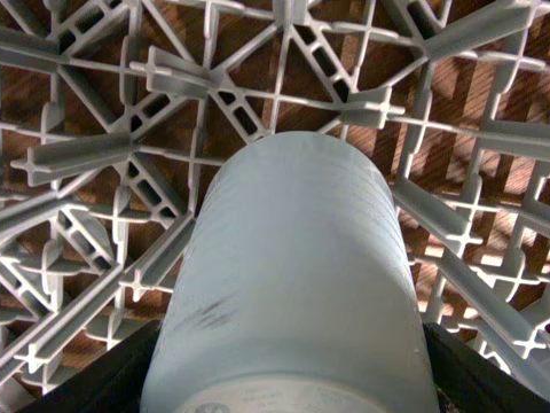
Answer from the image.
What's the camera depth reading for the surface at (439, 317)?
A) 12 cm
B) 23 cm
B
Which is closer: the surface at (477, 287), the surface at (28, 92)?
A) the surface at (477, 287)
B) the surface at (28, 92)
A
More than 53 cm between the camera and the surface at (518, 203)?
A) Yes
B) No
B
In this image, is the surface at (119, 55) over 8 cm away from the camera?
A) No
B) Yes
B
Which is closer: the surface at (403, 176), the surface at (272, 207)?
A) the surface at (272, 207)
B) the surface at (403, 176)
A
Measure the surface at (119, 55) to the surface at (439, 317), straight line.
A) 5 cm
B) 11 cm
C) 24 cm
C
